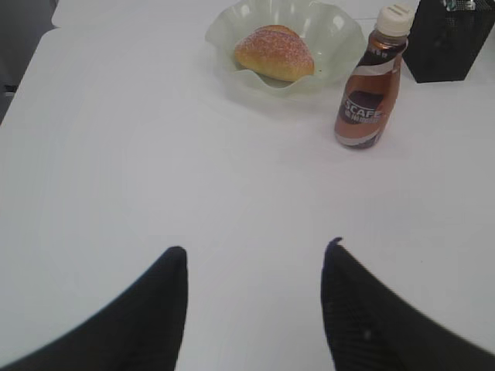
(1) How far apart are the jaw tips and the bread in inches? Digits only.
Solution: 16.4
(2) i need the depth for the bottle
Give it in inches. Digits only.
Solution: 15.3
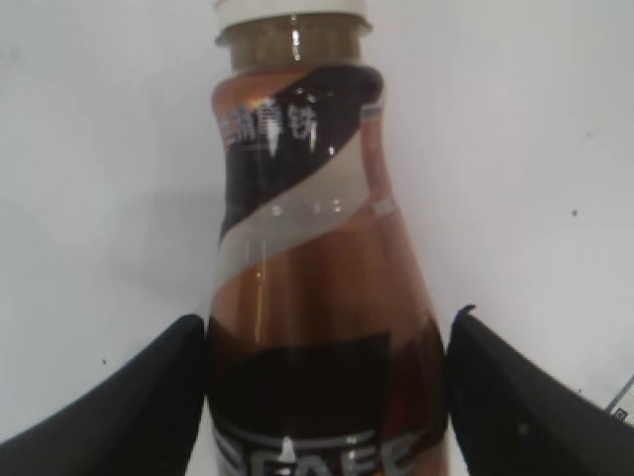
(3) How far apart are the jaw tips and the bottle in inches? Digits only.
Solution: 1.2
